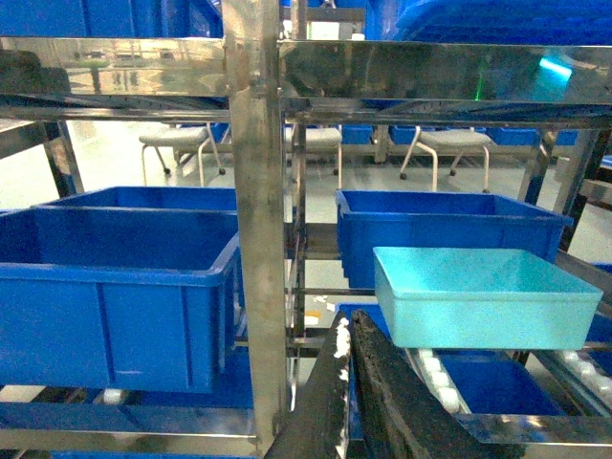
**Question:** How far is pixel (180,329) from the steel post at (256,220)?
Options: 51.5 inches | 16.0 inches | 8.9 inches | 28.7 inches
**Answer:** 8.9 inches

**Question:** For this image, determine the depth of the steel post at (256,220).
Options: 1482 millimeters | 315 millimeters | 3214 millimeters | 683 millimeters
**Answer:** 315 millimeters

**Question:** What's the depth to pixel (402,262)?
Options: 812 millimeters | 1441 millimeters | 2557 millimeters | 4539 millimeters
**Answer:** 812 millimeters

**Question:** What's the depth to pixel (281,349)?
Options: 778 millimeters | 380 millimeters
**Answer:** 380 millimeters

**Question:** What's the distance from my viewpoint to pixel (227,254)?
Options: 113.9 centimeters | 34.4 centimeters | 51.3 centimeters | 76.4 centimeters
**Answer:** 51.3 centimeters

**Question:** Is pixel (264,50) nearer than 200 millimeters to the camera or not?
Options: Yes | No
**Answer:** No

